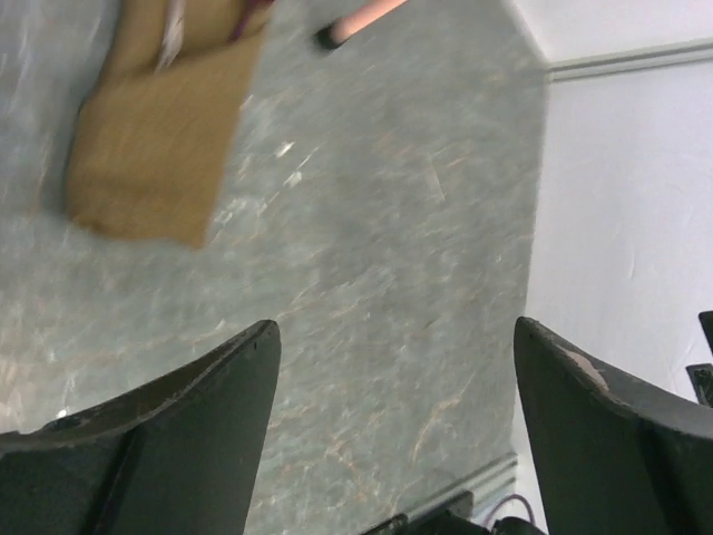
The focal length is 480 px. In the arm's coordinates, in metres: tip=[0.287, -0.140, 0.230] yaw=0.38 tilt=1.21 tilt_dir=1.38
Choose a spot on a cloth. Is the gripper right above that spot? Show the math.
Cloth: at (158, 117)
Going straight down, the gripper lands at: (95, 308)
Offset right in the image ~ 0.020 m
Offset up in the image ~ 0.106 m
Image right, in the arm's axes = (cos(yaw), sin(yaw)) = (cos(0.38), sin(0.38)) = (0.929, 0.371)
Image up, in the arm's axes = (-sin(yaw), cos(yaw)) = (-0.371, 0.929)
Move = offset right * image right + offset up * image up = 0.020 * (0.929, 0.371) + 0.106 * (-0.371, 0.929) = (-0.021, 0.106) m
Target = tip + move = (0.287, -0.140) + (-0.021, 0.106) = (0.266, -0.034) m
Length of the move = sqrt((-0.021)**2 + 0.106**2) = 0.108 m
Lined up (within 0.02 m)? 0.108 >= 0.02, so no
